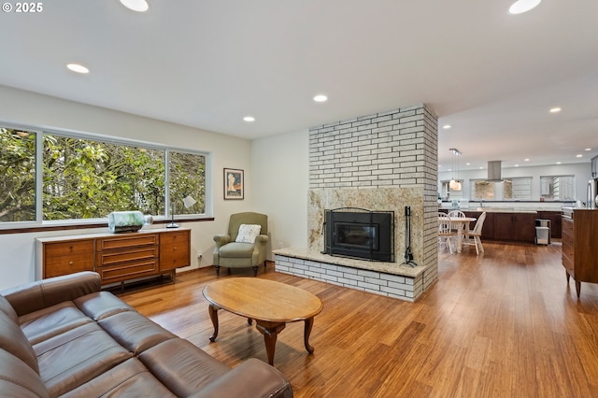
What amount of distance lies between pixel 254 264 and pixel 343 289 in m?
1.45

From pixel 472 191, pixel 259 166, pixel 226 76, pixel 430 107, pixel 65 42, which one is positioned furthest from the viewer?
pixel 472 191

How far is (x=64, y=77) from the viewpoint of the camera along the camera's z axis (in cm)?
267

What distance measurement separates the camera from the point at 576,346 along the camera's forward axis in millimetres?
2229

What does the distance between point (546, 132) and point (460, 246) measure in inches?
108

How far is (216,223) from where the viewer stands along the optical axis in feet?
16.3

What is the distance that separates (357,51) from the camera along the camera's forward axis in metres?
2.23

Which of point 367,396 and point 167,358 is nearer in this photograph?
point 167,358

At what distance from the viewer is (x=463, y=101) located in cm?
337

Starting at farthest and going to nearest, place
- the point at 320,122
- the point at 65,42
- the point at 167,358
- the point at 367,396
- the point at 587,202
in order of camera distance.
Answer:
1. the point at 587,202
2. the point at 320,122
3. the point at 65,42
4. the point at 367,396
5. the point at 167,358

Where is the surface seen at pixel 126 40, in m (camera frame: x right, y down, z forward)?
(-1.32, -1.22, 2.07)

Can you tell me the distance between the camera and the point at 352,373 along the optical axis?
6.27 feet

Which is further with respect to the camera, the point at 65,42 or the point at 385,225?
the point at 385,225

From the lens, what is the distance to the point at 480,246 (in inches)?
243

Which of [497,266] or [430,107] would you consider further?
[497,266]

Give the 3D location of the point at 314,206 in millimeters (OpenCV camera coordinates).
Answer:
(261, 119, 4562)

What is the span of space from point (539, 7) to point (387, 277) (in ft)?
9.24

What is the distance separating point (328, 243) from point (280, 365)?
246 cm

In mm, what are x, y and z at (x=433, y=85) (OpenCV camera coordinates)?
(1433, -1213, 2881)

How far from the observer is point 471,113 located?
3.84m

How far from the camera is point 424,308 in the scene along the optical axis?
302cm

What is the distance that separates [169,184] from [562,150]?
9.01 meters

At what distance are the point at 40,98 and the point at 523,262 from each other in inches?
310
